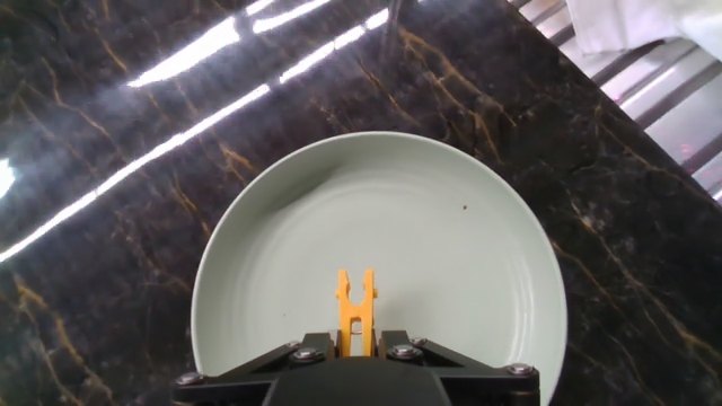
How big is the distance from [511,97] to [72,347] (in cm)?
31.0

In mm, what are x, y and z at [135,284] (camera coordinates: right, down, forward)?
(-137, 52, 307)

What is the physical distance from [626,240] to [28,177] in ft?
1.24

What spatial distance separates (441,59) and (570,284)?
16.8cm

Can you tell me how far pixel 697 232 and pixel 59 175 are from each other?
0.40 meters

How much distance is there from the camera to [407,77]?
34.5 cm

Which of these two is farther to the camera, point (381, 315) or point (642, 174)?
point (642, 174)

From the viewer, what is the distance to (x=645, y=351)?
0.29 m

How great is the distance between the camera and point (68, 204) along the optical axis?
1.065ft

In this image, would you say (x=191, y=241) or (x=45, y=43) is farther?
(x=45, y=43)

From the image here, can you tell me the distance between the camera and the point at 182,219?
319 mm

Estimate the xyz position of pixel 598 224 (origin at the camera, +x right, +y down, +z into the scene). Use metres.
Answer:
(0.141, 0.016, 0.309)

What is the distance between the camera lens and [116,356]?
0.29m

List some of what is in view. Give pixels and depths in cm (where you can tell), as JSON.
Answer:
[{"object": "round pale green plate", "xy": [474, 259], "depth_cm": 30.0}, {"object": "clamp", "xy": [351, 309]}]

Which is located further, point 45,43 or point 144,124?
point 45,43

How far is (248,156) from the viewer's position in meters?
0.33

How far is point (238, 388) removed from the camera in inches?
4.56

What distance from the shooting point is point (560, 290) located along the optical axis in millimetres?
269
